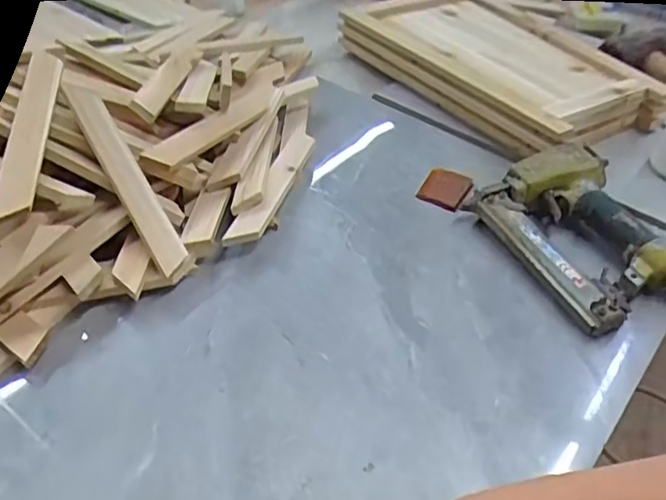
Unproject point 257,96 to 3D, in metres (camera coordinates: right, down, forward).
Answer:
(-0.077, -0.156, 0.615)

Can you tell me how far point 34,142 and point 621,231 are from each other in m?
0.499

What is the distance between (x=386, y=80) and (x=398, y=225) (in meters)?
0.283

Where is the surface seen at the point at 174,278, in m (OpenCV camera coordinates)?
(-0.127, 0.023, 0.485)

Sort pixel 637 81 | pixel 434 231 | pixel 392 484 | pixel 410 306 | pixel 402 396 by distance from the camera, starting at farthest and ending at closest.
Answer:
pixel 637 81
pixel 434 231
pixel 410 306
pixel 402 396
pixel 392 484

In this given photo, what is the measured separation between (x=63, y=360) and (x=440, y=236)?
0.336m

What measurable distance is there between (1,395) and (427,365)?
302mm

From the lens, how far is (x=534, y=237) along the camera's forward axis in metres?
0.539

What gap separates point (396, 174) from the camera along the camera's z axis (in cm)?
63.8

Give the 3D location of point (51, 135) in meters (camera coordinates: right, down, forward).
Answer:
(-0.231, -0.093, 0.498)

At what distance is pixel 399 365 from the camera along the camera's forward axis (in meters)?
0.459

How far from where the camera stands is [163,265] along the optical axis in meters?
0.481

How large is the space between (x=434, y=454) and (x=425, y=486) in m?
0.024

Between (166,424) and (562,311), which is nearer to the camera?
(166,424)

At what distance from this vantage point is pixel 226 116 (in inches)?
23.03

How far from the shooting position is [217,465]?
0.392 metres

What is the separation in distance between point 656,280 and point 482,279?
5.77 inches

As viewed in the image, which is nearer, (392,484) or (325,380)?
(392,484)

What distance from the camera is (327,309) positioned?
50.3 centimetres

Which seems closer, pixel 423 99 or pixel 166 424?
pixel 166 424

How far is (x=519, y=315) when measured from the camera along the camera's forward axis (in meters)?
0.496

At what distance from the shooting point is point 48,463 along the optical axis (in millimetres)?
382

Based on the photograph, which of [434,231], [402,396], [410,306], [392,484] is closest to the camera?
[392,484]
